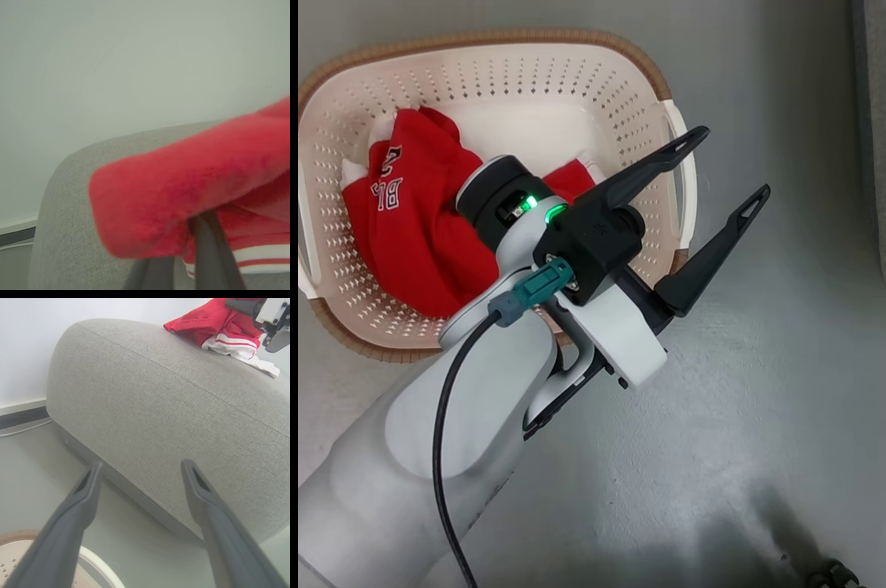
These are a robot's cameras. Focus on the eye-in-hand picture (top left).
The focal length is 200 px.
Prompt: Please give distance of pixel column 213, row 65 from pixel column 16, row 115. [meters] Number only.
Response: 0.438

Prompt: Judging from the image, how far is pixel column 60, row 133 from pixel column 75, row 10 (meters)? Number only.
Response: 0.242

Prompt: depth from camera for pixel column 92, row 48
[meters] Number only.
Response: 0.411

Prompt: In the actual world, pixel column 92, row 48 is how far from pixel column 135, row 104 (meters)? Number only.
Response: 0.141

